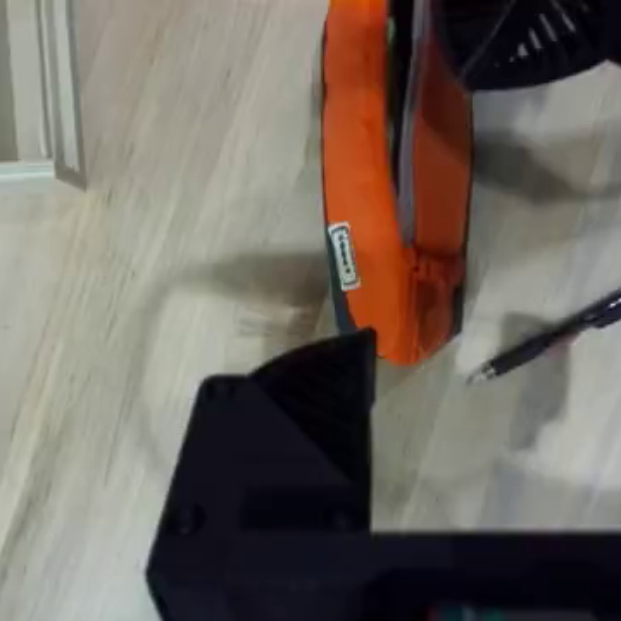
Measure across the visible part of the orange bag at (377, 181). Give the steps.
Physical size ≈ 8.4 cm
Opposite edges: (323, 181), (470, 181)
Size in pixels = 470 - 323 = 147 px
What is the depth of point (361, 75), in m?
0.312
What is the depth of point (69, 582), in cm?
38.6
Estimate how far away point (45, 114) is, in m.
0.358
